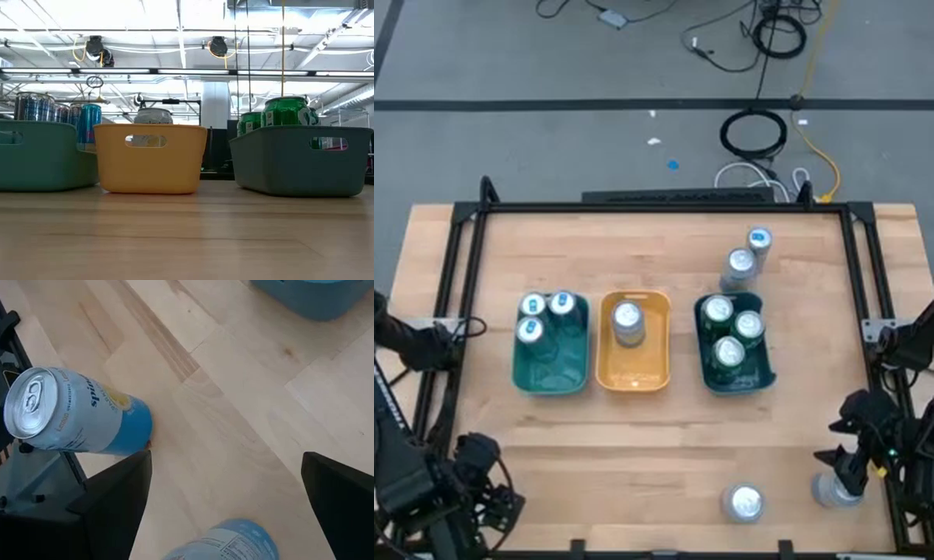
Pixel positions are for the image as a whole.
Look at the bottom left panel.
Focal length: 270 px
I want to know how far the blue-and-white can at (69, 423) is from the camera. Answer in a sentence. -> In this image, the depth of the blue-and-white can at (69, 423) is roughly 193 mm.
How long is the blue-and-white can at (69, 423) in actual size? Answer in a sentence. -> The estimated length of the blue-and-white can at (69, 423) is 127 mm.
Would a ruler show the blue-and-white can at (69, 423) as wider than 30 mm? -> Yes.
